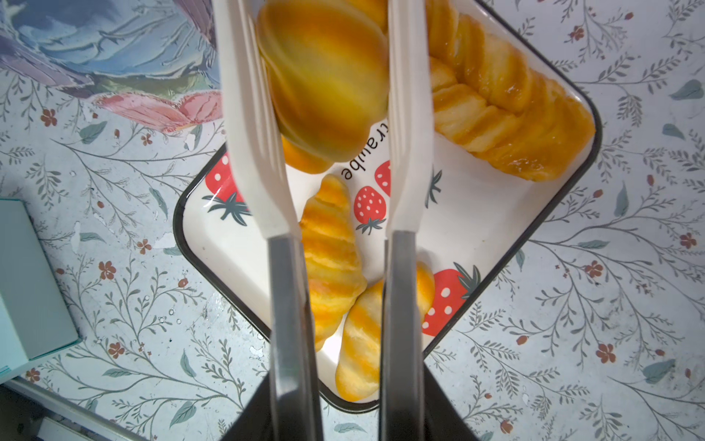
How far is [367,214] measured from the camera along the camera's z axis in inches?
9.63

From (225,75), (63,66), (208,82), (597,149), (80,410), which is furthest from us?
(80,410)

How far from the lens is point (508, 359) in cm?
24.0

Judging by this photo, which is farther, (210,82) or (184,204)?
(184,204)

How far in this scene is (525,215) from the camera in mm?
233

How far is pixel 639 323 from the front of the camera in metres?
0.24

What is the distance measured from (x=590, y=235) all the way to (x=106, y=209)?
19.23 inches

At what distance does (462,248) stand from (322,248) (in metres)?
0.14

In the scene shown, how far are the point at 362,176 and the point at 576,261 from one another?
22.1cm

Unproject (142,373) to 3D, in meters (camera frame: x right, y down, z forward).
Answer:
(-0.214, 0.153, 0.253)

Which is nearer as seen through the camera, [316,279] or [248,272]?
[316,279]

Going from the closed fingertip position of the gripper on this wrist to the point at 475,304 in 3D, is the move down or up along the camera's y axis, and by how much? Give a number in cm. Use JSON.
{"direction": "down", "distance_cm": 3.2}

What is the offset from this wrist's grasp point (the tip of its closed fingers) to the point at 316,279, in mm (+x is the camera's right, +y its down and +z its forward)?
(-26, -2, 101)

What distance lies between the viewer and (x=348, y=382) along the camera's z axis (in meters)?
0.21

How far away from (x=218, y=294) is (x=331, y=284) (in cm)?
13.4

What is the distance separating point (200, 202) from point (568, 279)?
0.37 metres

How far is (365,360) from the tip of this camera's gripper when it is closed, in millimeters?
128

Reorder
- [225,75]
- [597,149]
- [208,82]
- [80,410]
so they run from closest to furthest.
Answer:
1. [225,75]
2. [208,82]
3. [597,149]
4. [80,410]

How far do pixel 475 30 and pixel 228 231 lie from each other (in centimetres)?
28.4

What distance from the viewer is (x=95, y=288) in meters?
0.26

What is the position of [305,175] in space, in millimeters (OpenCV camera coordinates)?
(-45, -37, 247)

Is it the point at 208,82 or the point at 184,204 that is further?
the point at 184,204

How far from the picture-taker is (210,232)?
248mm

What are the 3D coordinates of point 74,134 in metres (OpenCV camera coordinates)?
(-0.290, -0.079, 0.259)

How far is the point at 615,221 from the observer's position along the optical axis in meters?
0.24

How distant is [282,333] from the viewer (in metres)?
0.06

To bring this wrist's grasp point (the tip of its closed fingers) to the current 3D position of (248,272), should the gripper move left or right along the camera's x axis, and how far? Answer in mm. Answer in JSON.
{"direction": "left", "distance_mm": 100}
